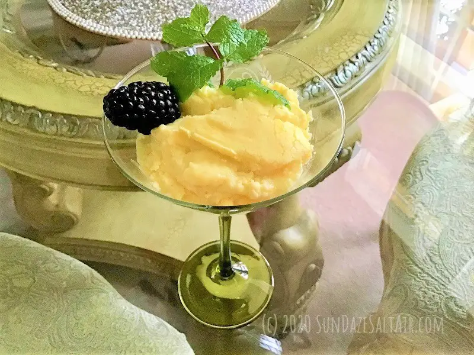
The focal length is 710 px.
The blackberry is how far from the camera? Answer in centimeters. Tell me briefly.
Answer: Measured from the camera, the blackberry is 34cm away.
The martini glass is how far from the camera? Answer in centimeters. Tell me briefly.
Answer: Measured from the camera, the martini glass is 42cm away.
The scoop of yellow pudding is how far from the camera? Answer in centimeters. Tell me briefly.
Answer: Measured from the camera, the scoop of yellow pudding is 33cm away.
